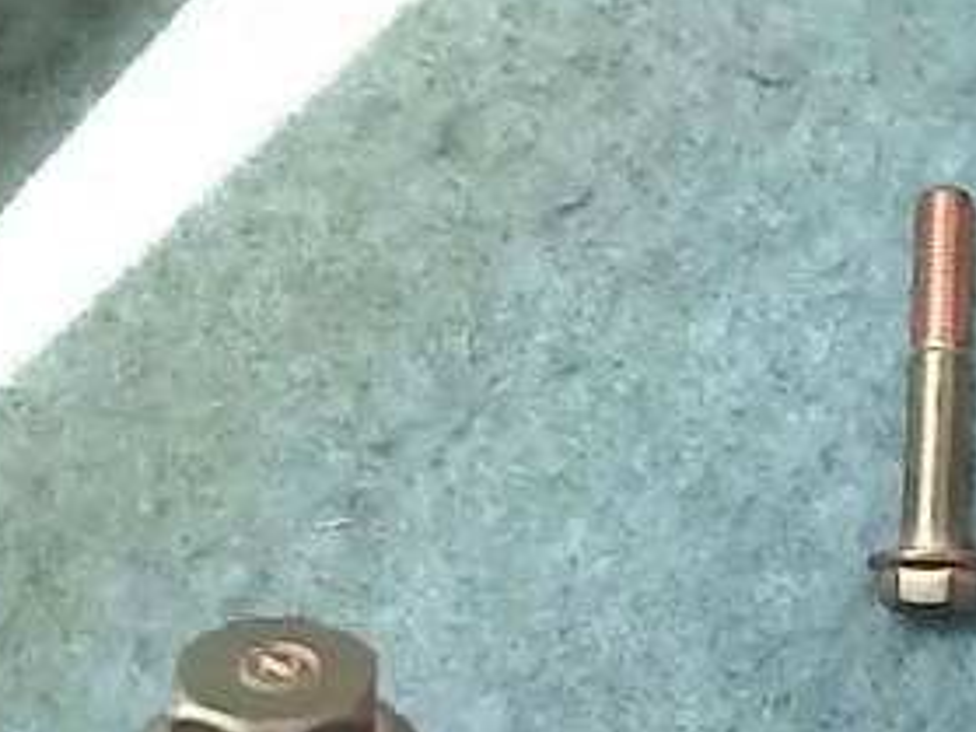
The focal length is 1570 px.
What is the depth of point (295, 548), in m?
0.322
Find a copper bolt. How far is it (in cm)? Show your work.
Pixel: (932, 572)
Edges: (932, 190), (932, 611)
Size in pixels = 611 − 190 = 421 px
Real size ≈ 7.5 cm
Depth = focal length × real size ÷ size in pixels = 1570 × 7.5 ÷ 421 = 28.0 cm
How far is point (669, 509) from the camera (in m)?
0.297
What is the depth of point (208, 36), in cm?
33.7
